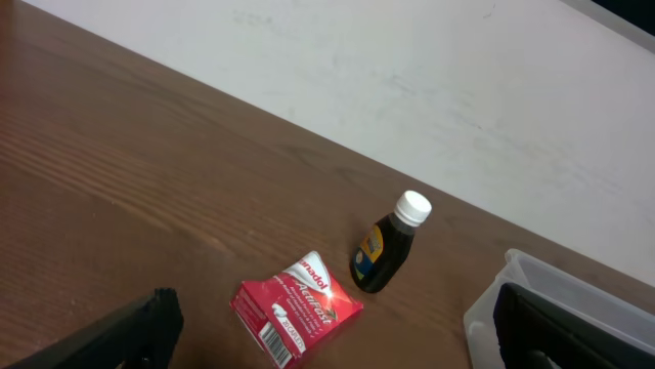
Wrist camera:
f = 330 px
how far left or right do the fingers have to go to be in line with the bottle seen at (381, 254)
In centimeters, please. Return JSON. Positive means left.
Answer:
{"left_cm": -5.0}
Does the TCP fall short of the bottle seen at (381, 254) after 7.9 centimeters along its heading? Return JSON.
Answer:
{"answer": true}
